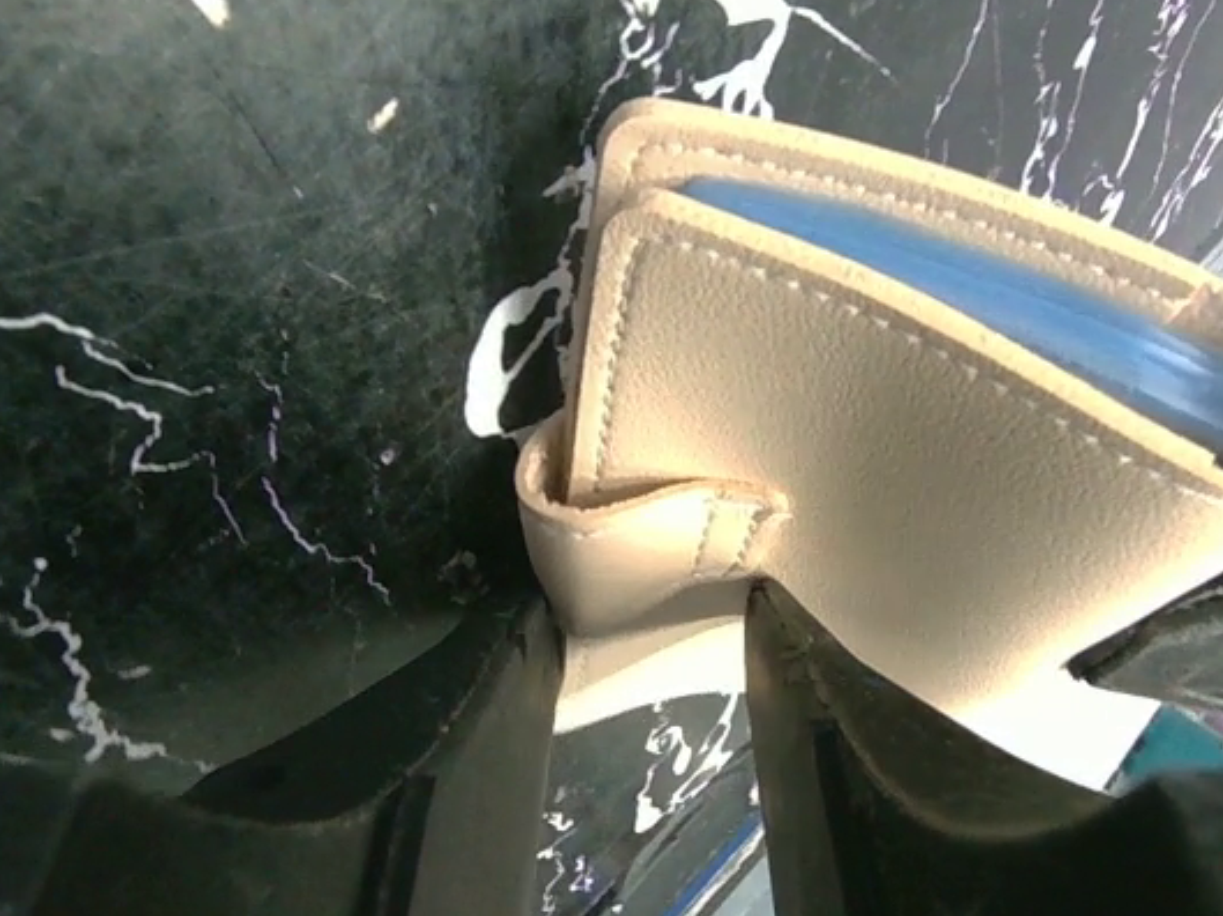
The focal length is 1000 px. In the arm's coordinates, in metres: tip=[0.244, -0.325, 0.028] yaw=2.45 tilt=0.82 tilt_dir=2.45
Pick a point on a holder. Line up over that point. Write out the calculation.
Holder: pixel (905, 429)
Going straight down, the gripper lands at: (648, 591)
Gap right in the picture ≈ 0.006 m
Gap up in the picture ≈ 0.053 m
Picture right, in the arm's axes = (cos(yaw), sin(yaw)) = (cos(2.45), sin(2.45)) = (-0.770, 0.638)
Picture up, in the arm's axes = (-sin(yaw), cos(yaw)) = (-0.638, -0.770)
Move = gap right * picture right + gap up * picture up = 0.006 * (-0.770, 0.638) + 0.053 * (-0.638, -0.770) = (-0.038, -0.037) m
New position = tip + move = (0.244, -0.325) + (-0.038, -0.037) = (0.206, -0.362) m
Length of the move = sqrt((-0.038)^2 + (-0.037)^2) = 0.053 m
Lined up before the move (within 0.02 m)? 0.053 >= 0.02, so no
